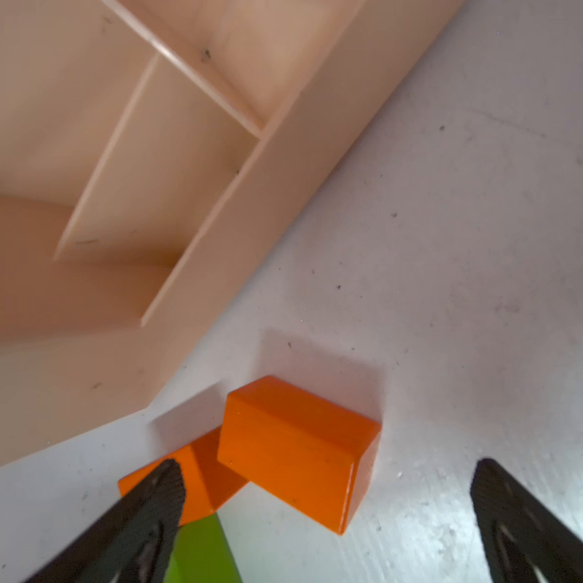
### After a 5cm push forward along its pointing axis, is the end effector still shy of the tilted orange block located at (299, 449)? Yes or no?
No

### If the jaws kept going straight ahead, would they pass within 4cm of the tilted orange block located at (299, 449)? Yes or no?
Yes

